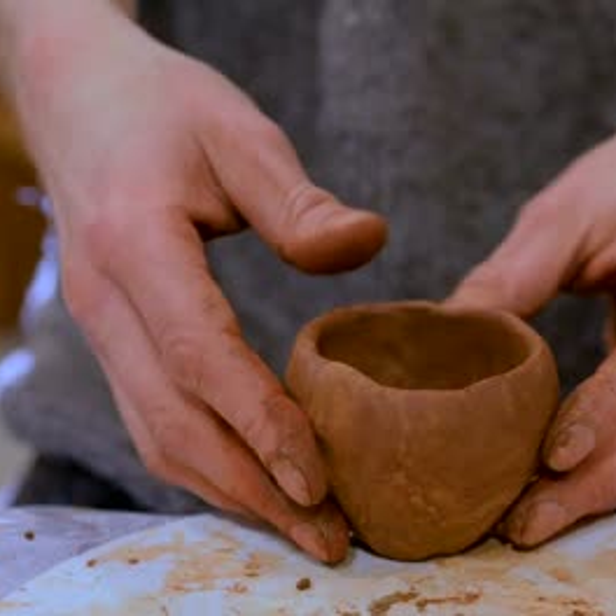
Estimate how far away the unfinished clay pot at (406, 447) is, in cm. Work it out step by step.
Edges: (286, 387), (559, 387)
True size ≈ 10.7 cm
Size in pixels = 559 - 286 = 273 px
Focal length ≈ 1560 px
Depth = focal length × true size / size in pixels = 1560 × 10.7 / 273 = 61.1 cm
